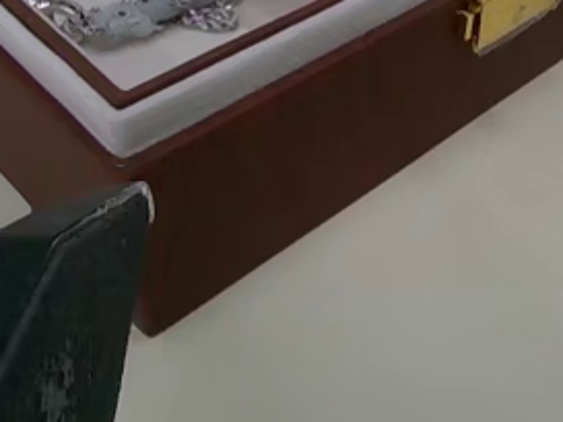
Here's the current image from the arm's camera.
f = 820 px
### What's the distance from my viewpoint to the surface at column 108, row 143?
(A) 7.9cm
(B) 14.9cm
(B) 14.9cm

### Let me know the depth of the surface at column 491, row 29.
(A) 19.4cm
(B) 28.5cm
(A) 19.4cm

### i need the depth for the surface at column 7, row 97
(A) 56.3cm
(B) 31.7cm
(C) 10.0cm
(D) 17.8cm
(D) 17.8cm

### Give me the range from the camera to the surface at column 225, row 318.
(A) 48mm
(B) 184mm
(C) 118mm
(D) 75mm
(B) 184mm

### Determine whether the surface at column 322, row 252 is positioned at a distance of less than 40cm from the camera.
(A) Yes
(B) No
(A) Yes

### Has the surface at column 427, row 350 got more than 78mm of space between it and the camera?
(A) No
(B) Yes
(B) Yes

